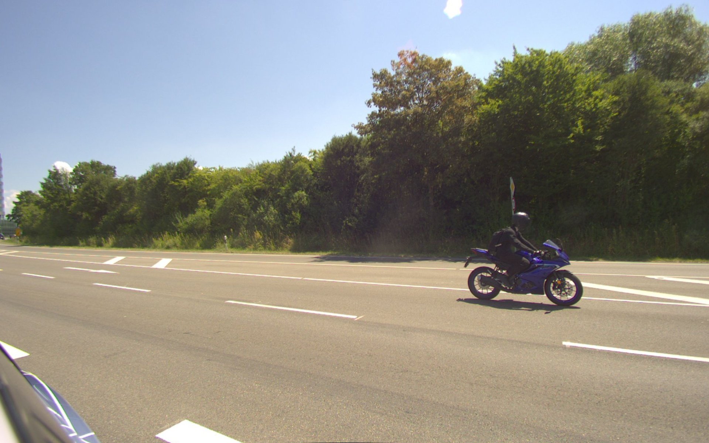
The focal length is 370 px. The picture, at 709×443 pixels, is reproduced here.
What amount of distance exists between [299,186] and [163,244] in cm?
1365

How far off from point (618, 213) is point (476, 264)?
537 inches

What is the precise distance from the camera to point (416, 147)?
18.0m

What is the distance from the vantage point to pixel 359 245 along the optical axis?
21747mm

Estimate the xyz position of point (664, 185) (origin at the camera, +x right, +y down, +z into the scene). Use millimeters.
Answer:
(13864, -1480, 16208)

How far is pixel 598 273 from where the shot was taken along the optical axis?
34.3 ft

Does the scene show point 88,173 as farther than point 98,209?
Yes

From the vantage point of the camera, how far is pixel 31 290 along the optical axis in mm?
9999

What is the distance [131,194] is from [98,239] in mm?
8214

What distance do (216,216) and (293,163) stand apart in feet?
24.1

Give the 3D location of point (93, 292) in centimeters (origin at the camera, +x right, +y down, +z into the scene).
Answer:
(-654, 180, 942)

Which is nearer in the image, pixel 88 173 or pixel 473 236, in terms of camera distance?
pixel 473 236

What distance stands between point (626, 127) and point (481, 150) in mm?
6001

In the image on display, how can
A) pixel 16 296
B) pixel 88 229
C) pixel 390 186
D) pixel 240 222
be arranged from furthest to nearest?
1. pixel 88 229
2. pixel 240 222
3. pixel 390 186
4. pixel 16 296

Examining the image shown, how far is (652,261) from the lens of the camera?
1299 centimetres

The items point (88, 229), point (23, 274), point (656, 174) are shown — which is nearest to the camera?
point (23, 274)

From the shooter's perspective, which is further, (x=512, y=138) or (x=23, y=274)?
(x=512, y=138)

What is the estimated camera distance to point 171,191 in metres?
34.2

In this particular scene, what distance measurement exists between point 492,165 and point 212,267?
14265 mm

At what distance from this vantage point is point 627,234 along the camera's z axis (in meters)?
15.8

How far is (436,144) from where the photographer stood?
17208 mm

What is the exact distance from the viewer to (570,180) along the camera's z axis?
16.7 meters

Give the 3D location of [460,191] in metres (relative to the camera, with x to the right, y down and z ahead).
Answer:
(6.00, -1.50, 19.86)
